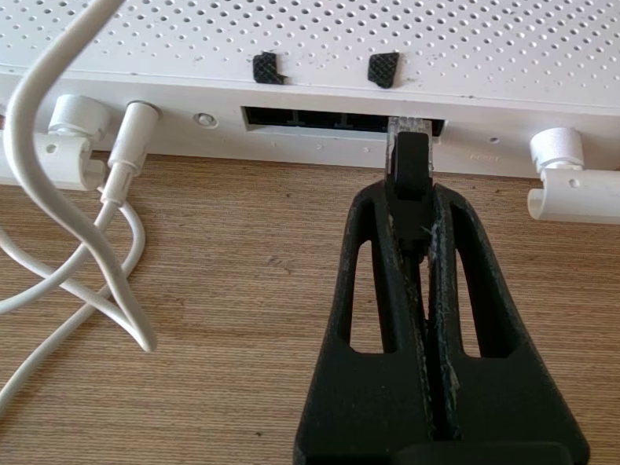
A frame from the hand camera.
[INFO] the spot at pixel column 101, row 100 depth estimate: 162 mm
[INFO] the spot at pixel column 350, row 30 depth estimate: 155 mm
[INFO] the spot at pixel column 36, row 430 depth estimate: 146 mm
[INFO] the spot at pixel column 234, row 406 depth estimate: 143 mm
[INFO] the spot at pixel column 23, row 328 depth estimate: 158 mm
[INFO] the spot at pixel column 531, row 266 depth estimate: 154 mm
